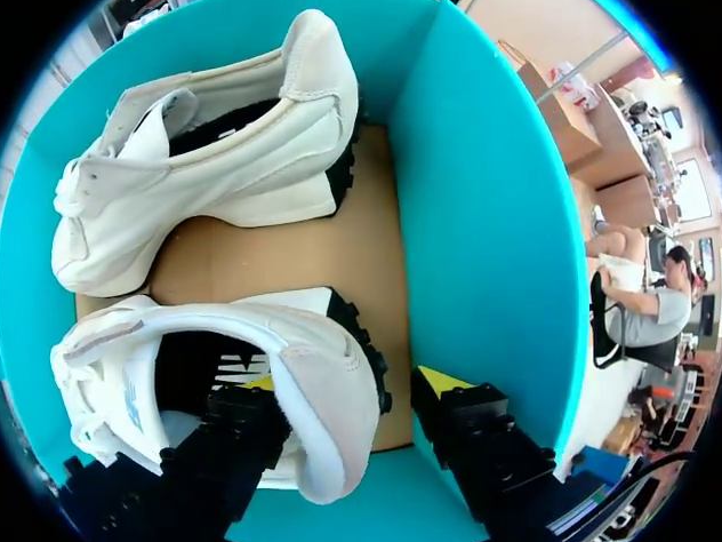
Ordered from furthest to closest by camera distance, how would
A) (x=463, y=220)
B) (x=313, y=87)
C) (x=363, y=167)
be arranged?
1. (x=363, y=167)
2. (x=463, y=220)
3. (x=313, y=87)

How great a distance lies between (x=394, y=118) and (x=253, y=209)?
0.428 feet

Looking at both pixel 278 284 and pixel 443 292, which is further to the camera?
pixel 278 284

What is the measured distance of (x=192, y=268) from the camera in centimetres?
15.1

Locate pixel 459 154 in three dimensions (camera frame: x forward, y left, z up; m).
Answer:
(0.097, -0.046, 0.054)

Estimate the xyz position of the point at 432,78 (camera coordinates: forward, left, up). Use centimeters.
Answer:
(10.1, -4.1, 11.0)

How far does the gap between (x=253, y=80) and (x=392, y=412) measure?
0.815ft

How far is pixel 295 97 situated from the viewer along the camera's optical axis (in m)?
0.07

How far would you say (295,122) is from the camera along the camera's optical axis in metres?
0.09

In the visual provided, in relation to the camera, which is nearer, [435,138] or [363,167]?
[435,138]

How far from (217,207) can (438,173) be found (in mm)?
131

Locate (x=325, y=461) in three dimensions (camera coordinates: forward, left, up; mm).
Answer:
(50, 10, -51)

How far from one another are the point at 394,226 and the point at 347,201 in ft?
0.13

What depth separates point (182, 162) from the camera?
7.2 centimetres

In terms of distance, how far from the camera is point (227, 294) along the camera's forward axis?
15.4 centimetres

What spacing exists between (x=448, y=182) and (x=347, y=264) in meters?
0.09

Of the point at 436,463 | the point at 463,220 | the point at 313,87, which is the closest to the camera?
the point at 313,87

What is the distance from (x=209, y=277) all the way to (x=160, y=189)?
0.09 m

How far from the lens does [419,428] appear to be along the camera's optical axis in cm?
15.4

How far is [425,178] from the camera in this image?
0.442 ft

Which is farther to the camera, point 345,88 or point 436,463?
point 436,463

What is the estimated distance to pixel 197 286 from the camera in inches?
5.93

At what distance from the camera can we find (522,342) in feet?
0.22
